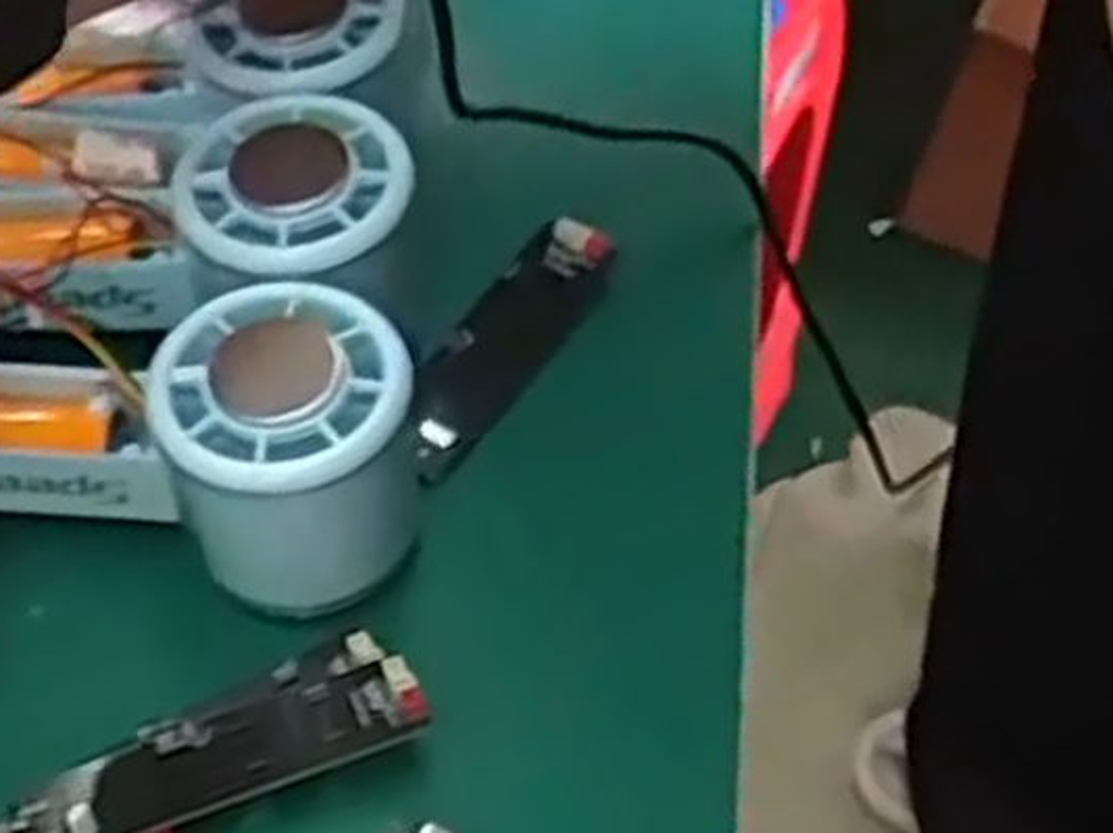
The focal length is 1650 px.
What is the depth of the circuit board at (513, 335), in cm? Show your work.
Edges: (611, 239), (416, 465)
Actual span ~ 7.9 cm
Span in pixels = sqrt((611 - 416)**2 + (465 - 239)**2) = 298 px
Depth = focal length * actual span / span in pixels = 1650 * 7.9 / 298 = 43.7 cm
